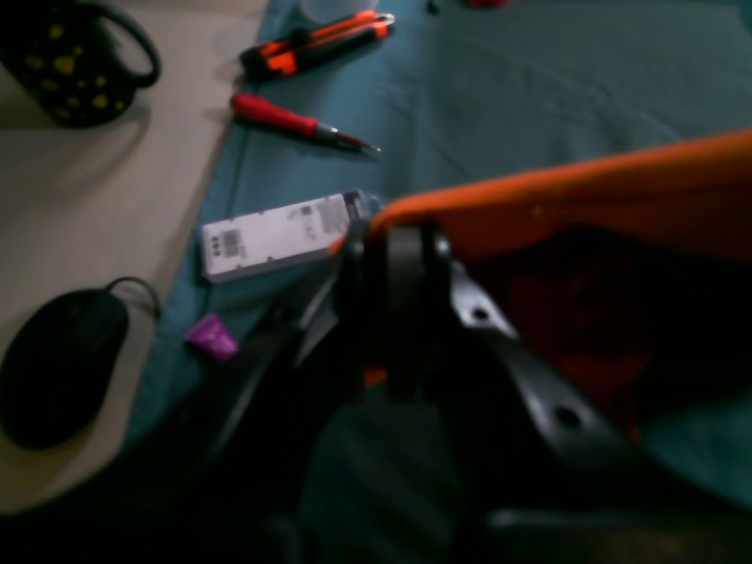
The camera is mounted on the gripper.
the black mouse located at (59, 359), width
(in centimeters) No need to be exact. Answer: 6 cm.
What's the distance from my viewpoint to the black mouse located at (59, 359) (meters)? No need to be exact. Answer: 0.26 m.
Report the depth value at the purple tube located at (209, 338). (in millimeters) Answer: 290 mm.
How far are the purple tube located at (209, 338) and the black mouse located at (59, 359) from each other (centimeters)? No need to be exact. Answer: 9 cm.
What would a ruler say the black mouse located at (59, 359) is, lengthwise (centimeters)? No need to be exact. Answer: 10 cm.
